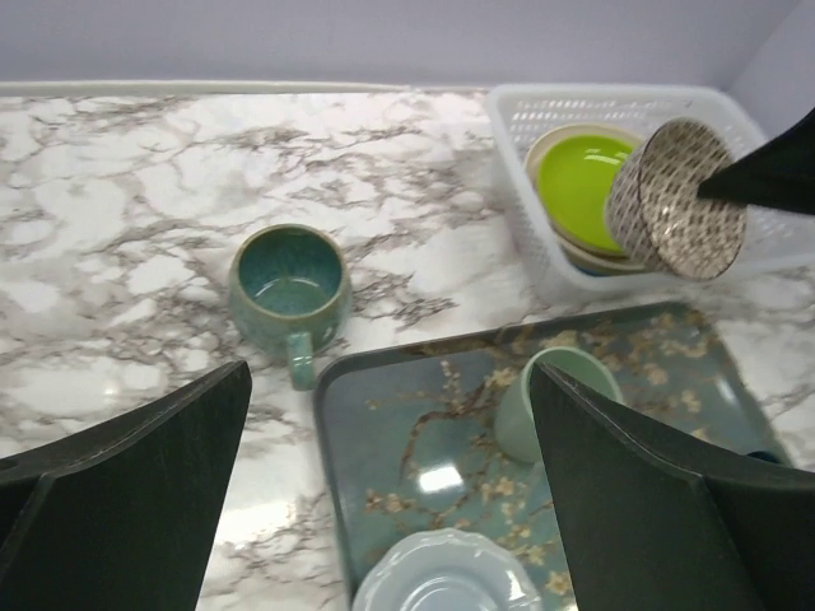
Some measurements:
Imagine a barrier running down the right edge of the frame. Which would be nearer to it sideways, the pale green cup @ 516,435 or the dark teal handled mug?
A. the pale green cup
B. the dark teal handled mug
A.

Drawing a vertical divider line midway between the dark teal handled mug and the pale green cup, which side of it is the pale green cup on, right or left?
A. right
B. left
A.

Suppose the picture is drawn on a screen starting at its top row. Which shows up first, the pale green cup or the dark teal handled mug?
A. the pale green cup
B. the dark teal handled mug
B.

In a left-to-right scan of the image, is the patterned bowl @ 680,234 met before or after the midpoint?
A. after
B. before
A.

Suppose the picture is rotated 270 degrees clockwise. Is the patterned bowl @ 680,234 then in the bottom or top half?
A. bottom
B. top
B.

